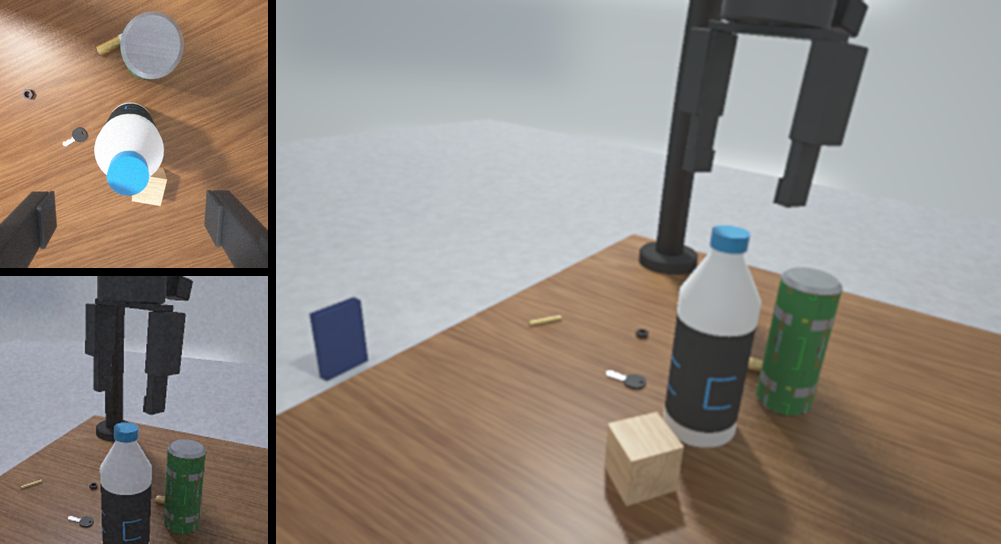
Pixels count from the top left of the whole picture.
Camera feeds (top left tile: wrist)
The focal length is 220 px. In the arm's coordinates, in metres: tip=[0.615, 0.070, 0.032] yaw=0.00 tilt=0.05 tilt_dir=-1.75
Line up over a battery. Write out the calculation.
Battery: pixel (109, 45)
Spot straight below the gripper: (131, 179)
Error right in the picture ≈ -0.030 m
Error up in the picture ≈ 0.111 m
Picture right, in the arm's axes = (cos(yaw), sin(yaw)) = (cos(0.00), sin(0.00)) = (1.000, 0.000)
Picture up, in the arm's axes = (-sin(yaw), cos(yaw)) = (0.000, 1.000)
Move = error right × picture right + error up × picture up = -0.030 × (1.000, 0.000) + 0.111 × (0.000, 1.000) = (-0.030, 0.111) m
Target = tip + move = (0.615, 0.070) + (-0.030, 0.111) = (0.585, 0.181) m
Distance to move = √((-0.030)² + 0.111²) = 0.115 m
Lined up before moving (within 0.02 m)? 0.115 ≥ 0.02, so no
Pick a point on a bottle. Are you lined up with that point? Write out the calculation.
Bottle: pixel (128, 138)
Spot straight below the gripper: (131, 179)
Error right in the picture ≈ -0.002 m
Error up in the picture ≈ 0.021 m
Picture right, in the arm's axes = (cos(yaw), sin(yaw)) = (cos(0.00), sin(0.00)) = (1.000, 0.000)
Picture up, in the arm's axes = (-sin(yaw), cos(yaw)) = (0.000, 1.000)
Move = error right × picture right + error up × picture up = -0.002 × (1.000, 0.000) + 0.021 × (0.000, 1.000) = (-0.002, 0.021) m
Target = tip + move = (0.615, 0.070) + (-0.002, 0.021) = (0.613, 0.091) m
Distance to move = √((-0.002)² + 0.021²) = 0.021 m
Lined up (within 0.02 m)? 0.021 ≥ 0.02, so no
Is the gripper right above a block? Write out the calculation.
Block: pixel (152, 189)
Spot straight below the gripper: (131, 179)
Error right in the picture ≈ 0.030 m
Error up in the picture ≈ -0.084 m
Picture right, in the arm's axes = (cos(yaw), sin(yaw)) = (cos(0.00), sin(0.00)) = (1.000, 0.000)
Picture up, in the arm's axes = (-sin(yaw), cos(yaw)) = (0.000, 1.000)
Move = error right × picture right + error up × picture up = 0.030 × (1.000, 0.000) + (-0.084) × (0.000, 1.000) = (0.030, -0.084) m
Target = tip + move = (0.615, 0.070) + (0.030, -0.084) = (0.645, -0.014) m
Distance to move = √(0.030² + (-0.084)²) = 0.089 m
Lined up (within 0.02 m)? 0.089 ≥ 0.02, so no
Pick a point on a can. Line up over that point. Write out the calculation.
Can: pixel (151, 45)
Spot straight below the gripper: (131, 179)
Error right in the picture ≈ 0.017 m
Error up in the picture ≈ 0.095 m
Picture right, in the arm's axes = (cos(yaw), sin(yaw)) = (cos(0.00), sin(0.00)) = (1.000, 0.000)
Picture up, in the arm's axes = (-sin(yaw), cos(yaw)) = (0.000, 1.000)
Move = error right × picture right + error up × picture up = 0.017 × (1.000, 0.000) + 0.095 × (0.000, 1.000) = (0.017, 0.095) m
Target = tip + move = (0.615, 0.070) + (0.017, 0.095) = (0.632, 0.165) m
Distance to move = √(0.017² + 0.095²) = 0.097 m
Lined up before moving (within 0.02 m)? 0.097 ≥ 0.02, so no
